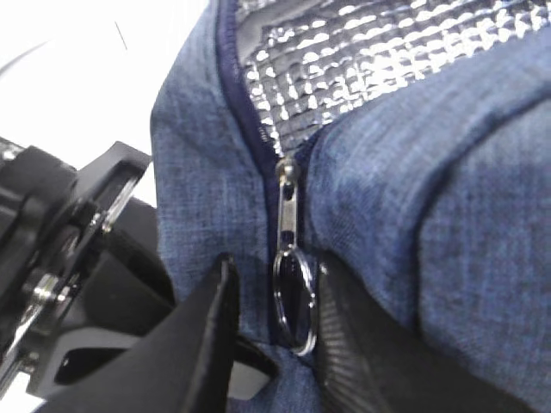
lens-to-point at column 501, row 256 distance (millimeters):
69
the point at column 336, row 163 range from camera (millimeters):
95
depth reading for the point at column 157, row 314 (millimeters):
168
